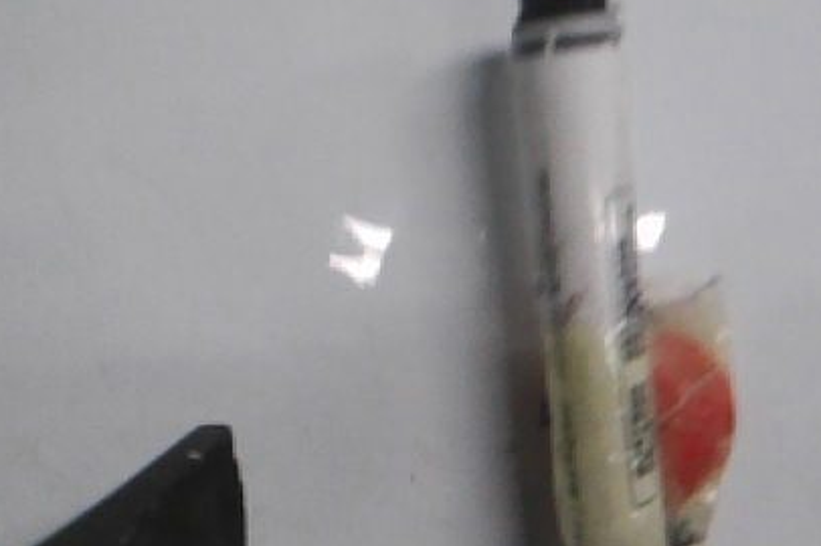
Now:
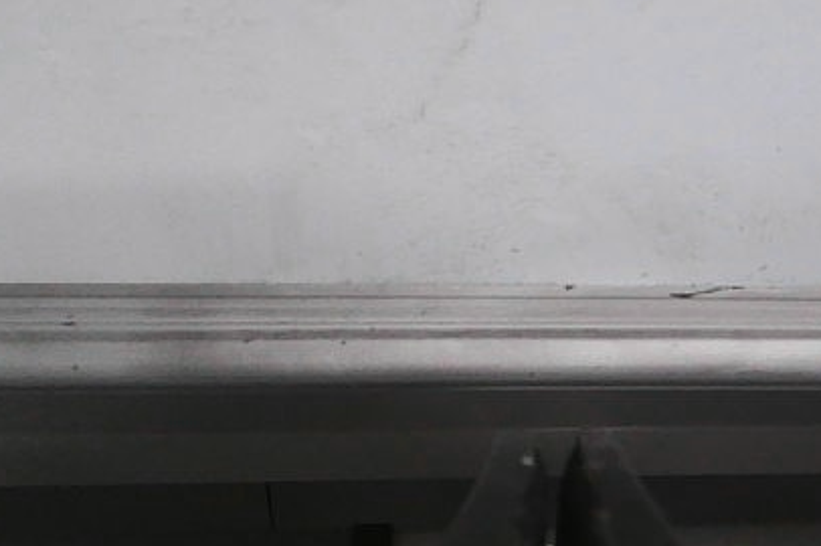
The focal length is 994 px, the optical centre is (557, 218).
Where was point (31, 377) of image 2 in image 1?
out of view
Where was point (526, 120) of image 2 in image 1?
out of view
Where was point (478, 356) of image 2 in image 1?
out of view
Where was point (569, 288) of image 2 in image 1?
out of view
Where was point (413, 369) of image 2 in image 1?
out of view
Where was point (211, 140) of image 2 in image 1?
out of view
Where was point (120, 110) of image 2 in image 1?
out of view
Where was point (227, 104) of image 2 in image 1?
out of view
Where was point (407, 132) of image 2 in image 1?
out of view
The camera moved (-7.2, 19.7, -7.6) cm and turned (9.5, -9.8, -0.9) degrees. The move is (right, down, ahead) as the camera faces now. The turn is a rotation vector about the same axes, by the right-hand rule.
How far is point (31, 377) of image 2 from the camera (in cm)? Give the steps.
In image 1: out of view, so can't triangulate
Estimated depth ≈ 18.7 cm
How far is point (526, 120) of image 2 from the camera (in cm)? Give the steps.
In image 1: out of view, so can't triangulate
Estimated depth ≈ 20.3 cm
